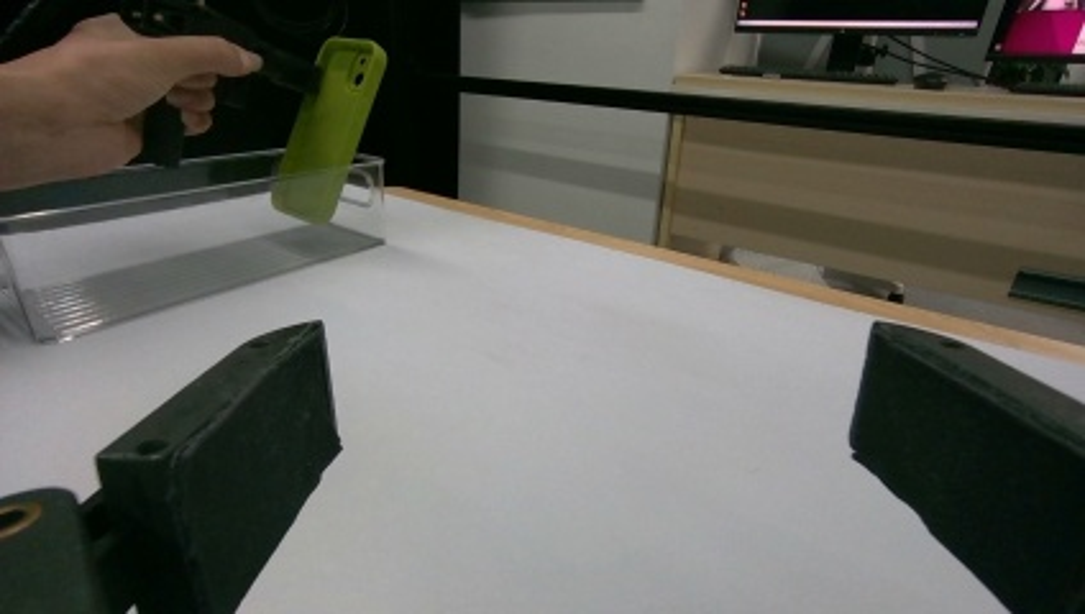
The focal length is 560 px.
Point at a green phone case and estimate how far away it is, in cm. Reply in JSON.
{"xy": [351, 60], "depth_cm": 43.5}
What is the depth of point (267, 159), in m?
0.475
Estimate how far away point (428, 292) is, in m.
0.399
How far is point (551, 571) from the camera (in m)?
0.189
